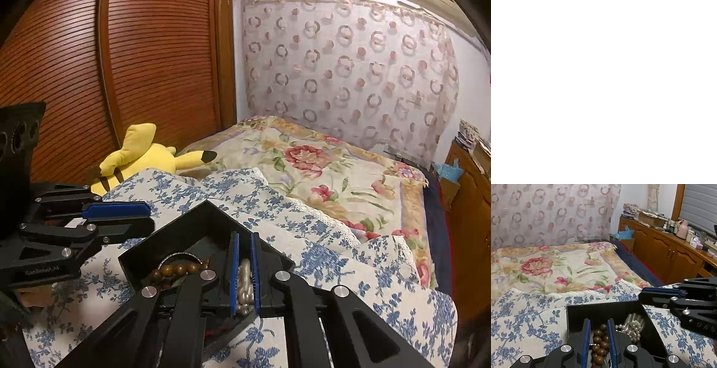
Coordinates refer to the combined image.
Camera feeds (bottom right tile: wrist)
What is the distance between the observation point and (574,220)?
72.48 inches

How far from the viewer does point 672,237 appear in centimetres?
140.0

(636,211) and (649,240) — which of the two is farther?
(636,211)

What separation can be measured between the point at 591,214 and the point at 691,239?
142.6 cm

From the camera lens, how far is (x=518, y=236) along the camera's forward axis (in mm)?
1565

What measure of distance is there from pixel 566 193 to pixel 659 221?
1.304 m

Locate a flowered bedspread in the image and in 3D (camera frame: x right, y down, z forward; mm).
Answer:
(547, 269), at (-401, -50, 896)

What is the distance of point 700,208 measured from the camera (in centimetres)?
126.9

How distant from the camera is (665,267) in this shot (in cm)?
147.5

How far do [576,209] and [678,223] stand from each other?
140.2cm

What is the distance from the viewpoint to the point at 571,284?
0.773m

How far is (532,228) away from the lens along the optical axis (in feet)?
5.284

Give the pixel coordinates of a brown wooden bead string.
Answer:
[599,348]

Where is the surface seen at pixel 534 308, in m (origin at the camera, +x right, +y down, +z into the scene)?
(-0.305, 0.137, 0.521)

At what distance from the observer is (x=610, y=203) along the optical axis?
6.187 feet

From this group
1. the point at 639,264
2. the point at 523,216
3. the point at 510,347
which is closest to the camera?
the point at 510,347

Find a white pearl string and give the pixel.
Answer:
(633,326)

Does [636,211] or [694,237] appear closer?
[694,237]

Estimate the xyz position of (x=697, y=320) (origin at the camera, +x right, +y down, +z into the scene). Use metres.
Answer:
(0.084, 0.037, 0.094)

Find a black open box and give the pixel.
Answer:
(599,313)

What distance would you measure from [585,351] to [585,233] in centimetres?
208.6

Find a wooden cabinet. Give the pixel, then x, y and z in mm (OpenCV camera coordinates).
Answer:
(673, 255), at (776, -239, 1343)
